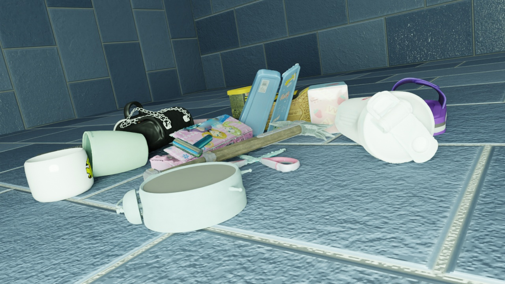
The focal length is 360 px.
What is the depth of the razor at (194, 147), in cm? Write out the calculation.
Edges: (172, 143), (212, 139)
Actual size across the view ≈ 6.2 cm
Apparent size = √((212 − 172)² + (143 − 139)²) = 40 px
Distance = focal length × actual size ÷ apparent size = 360 × 6.2 ÷ 40 = 55.8 cm
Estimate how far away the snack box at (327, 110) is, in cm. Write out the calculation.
Edges: (330, 82), (330, 133)
Actual size across the view ≈ 10.4 cm
Apparent size = 133 − 82 = 51 px
Distance = focal length × actual size ÷ apparent size = 360 × 10.4 ÷ 51 = 73.4 cm
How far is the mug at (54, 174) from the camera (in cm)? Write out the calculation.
Edges: (28, 184), (91, 166)
Actual size across the view ≈ 11.0 cm
Apparent size = √((91 − 28)² + (184 − 166)²) = 66 px
Distance = focal length × actual size ÷ apparent size = 360 × 11.0 ÷ 66 = 60.0 cm
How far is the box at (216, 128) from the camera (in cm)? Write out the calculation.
Edges: (150, 162), (248, 126)
Actual size across the view ≈ 19.6 cm
Apparent size = √((248 − 150)² + (162 − 126)²) = 104 px
Distance = focal length × actual size ÷ apparent size = 360 × 19.6 ÷ 104 = 67.8 cm
